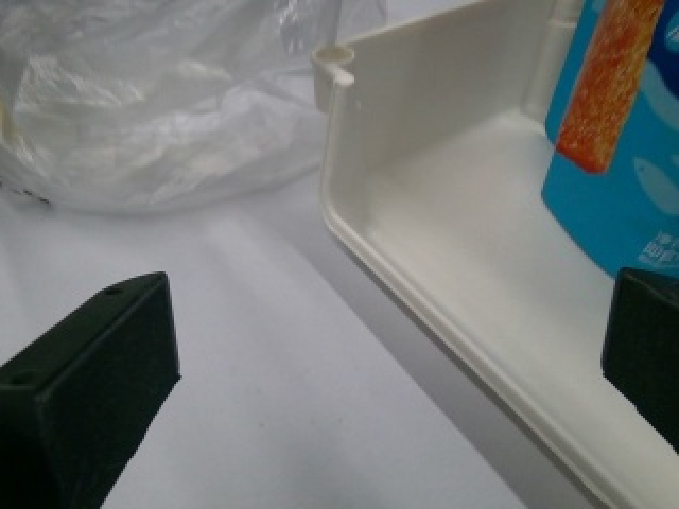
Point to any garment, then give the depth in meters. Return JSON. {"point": null, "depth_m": null}
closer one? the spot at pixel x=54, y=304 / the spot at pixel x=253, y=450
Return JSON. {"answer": "spot at pixel x=253, y=450"}
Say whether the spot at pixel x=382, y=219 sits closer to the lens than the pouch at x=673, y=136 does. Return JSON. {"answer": false}
